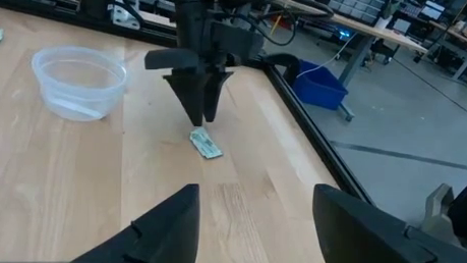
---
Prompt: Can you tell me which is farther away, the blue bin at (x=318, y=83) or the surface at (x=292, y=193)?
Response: the blue bin at (x=318, y=83)

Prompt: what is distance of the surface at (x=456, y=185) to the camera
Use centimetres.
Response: 267.6 centimetres

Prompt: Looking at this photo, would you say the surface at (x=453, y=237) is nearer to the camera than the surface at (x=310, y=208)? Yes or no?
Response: no

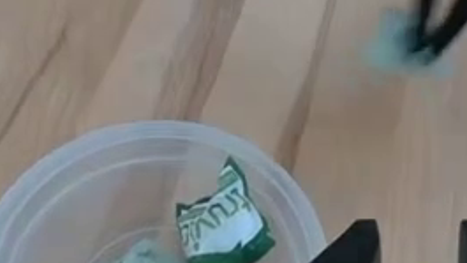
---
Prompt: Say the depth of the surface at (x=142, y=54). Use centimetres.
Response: 28.7 centimetres

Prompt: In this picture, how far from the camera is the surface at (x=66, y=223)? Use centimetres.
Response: 24.3 centimetres

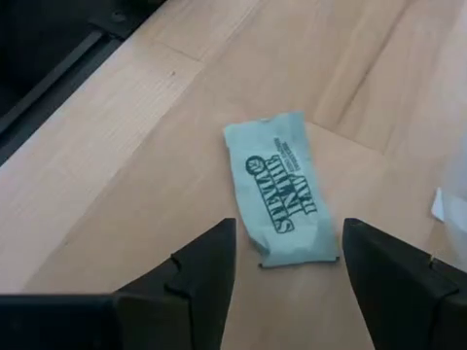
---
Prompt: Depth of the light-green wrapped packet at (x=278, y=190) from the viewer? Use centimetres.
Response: 11.8 centimetres

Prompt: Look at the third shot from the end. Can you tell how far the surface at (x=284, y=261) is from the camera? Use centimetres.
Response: 33.0 centimetres

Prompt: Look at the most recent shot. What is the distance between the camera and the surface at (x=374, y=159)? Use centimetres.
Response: 12.2 centimetres

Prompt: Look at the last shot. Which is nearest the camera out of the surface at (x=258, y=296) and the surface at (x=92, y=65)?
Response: the surface at (x=258, y=296)

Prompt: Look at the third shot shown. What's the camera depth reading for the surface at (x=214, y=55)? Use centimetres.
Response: 15.3 centimetres

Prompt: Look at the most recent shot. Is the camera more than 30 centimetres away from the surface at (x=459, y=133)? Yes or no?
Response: no

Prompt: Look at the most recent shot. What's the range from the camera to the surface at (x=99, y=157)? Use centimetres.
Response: 13.3 centimetres

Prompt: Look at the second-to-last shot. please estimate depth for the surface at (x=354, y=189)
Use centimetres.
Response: 26.5 centimetres

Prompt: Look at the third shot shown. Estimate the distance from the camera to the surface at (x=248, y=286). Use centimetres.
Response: 10.6 centimetres

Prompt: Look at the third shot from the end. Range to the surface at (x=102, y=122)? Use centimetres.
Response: 40.0 centimetres

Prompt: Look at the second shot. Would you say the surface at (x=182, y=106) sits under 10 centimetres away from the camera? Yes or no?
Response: no

